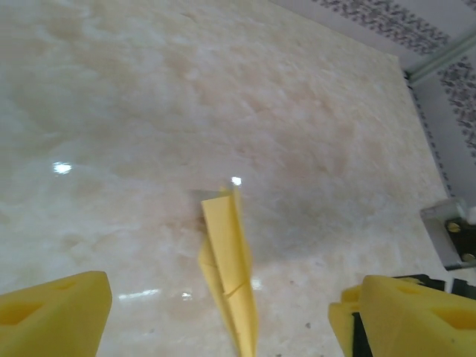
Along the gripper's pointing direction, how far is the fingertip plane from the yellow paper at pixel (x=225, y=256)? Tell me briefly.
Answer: 7.1in or so.
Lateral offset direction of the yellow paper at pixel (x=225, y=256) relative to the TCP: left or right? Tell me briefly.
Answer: Confirmed: left.
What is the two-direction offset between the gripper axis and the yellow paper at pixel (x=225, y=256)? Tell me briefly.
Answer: It's 0.4in left and 5.6in down.
